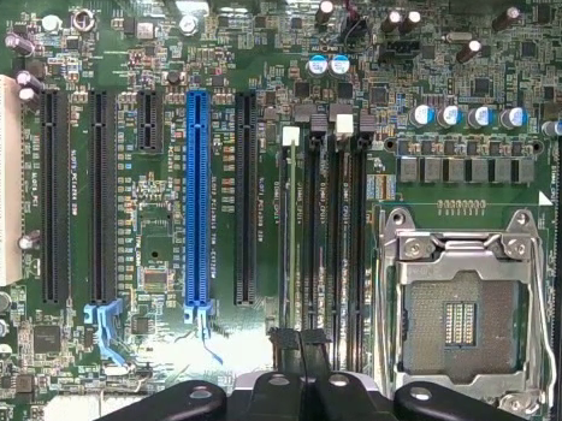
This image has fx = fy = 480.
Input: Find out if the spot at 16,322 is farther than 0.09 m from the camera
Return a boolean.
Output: True
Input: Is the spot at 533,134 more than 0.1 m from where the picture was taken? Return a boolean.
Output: True
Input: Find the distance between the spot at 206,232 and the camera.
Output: Approximately 0.202 m
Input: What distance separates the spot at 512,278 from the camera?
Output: Approximately 0.206 m
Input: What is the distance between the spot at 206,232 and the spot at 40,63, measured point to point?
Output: Approximately 0.102 m
